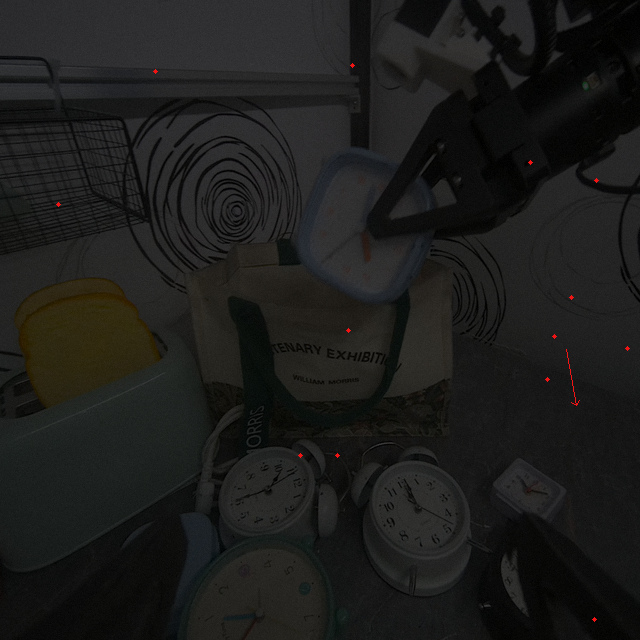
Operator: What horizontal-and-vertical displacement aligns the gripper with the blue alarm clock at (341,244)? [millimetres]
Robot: left 6 millimeters / up 25 millimeters
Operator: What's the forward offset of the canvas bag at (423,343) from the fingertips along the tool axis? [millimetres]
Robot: 311 millimeters
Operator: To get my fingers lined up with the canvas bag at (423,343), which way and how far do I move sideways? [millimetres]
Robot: right 88 millimeters
